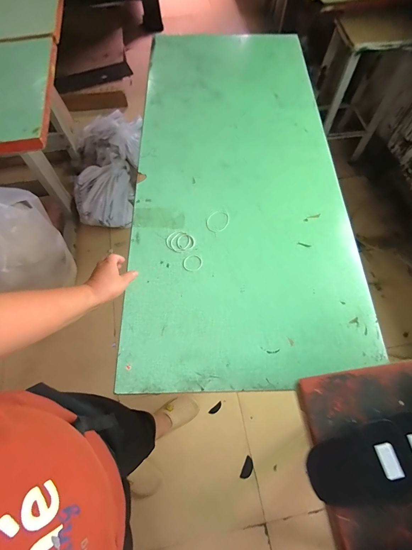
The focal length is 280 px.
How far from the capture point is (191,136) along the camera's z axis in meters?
0.800

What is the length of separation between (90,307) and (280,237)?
0.439 metres

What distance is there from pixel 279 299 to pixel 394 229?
4.004 ft

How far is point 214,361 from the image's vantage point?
542 mm

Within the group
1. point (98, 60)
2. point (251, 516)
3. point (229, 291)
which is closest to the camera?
point (229, 291)

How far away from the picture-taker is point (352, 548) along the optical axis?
36.7cm

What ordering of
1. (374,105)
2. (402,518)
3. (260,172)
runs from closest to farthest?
(402,518)
(260,172)
(374,105)

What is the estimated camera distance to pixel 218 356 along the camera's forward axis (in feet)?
1.793

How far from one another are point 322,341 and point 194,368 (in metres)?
0.259

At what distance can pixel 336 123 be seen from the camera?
5.488 ft

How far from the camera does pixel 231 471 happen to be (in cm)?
107.7

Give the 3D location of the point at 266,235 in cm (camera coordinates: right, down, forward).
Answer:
(14.2, -9.3, 66.2)

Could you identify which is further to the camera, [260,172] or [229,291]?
[260,172]

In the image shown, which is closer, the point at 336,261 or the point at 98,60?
the point at 336,261

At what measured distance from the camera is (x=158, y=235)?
0.658 m

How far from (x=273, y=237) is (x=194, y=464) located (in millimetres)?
963

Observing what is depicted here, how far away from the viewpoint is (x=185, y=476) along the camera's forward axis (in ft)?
3.571

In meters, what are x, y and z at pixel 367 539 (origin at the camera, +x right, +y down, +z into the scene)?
(0.210, 0.344, 0.366)

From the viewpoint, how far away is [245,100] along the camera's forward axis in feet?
2.836

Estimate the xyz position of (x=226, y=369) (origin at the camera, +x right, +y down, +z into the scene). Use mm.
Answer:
(38, 180, 537)

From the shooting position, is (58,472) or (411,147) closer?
(58,472)

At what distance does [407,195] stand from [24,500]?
6.005 feet

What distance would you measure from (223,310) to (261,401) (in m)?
0.762
